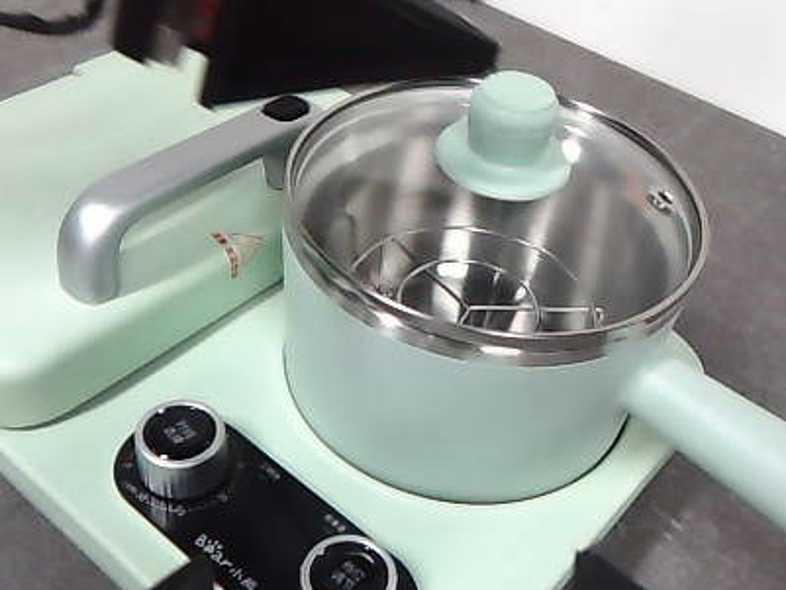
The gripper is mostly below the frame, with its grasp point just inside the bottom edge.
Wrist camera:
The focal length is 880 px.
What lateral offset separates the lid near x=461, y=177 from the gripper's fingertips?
The left/right displacement of the lid near x=461, y=177 relative to the tool tip is 2.4 cm right.
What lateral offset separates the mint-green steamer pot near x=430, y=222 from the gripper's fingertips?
The left/right displacement of the mint-green steamer pot relative to the tool tip is 1.6 cm right.
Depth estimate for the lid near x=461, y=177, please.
The range from the camera to the lid near x=461, y=177 is 31.2 cm.
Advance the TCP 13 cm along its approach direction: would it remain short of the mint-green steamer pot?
yes
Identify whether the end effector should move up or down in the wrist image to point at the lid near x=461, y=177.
In the wrist camera frame, the gripper points at the lid near x=461, y=177 by going up.
